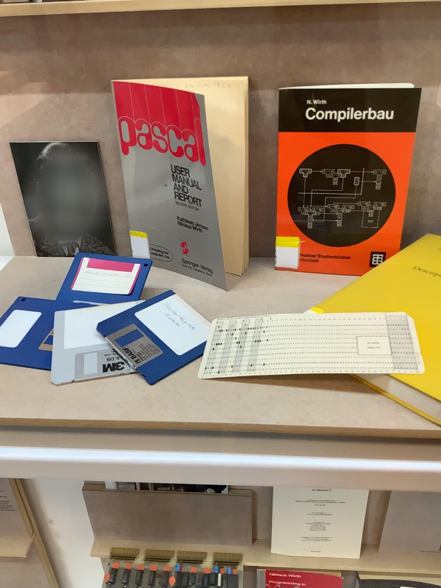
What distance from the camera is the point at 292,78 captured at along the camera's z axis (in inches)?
21.5

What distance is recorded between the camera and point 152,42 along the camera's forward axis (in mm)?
537

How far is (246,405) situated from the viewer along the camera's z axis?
1.39 feet

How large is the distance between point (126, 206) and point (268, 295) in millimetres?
207

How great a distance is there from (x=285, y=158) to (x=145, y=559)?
83cm

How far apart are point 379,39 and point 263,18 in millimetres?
122

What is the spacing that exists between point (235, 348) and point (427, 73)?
35cm

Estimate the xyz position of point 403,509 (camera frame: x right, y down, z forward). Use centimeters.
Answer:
(34, 40, 95)

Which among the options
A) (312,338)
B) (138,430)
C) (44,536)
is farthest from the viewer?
(44,536)

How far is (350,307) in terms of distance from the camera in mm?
498

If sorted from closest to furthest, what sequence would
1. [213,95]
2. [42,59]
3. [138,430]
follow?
[138,430], [213,95], [42,59]

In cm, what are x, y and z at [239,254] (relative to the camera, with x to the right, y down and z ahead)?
(2, -5, 62)

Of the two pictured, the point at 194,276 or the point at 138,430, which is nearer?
the point at 138,430

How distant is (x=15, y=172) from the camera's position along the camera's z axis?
62cm

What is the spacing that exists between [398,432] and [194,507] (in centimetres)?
69

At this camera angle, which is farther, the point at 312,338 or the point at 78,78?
the point at 78,78

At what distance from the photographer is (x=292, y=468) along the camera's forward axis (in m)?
0.42

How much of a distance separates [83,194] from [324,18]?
335mm

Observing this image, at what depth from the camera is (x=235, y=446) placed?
16.9 inches

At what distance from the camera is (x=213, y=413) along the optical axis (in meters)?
0.42

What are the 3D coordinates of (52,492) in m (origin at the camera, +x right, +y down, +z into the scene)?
(-0.34, 0.40, 1.04)

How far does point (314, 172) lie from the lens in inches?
22.9
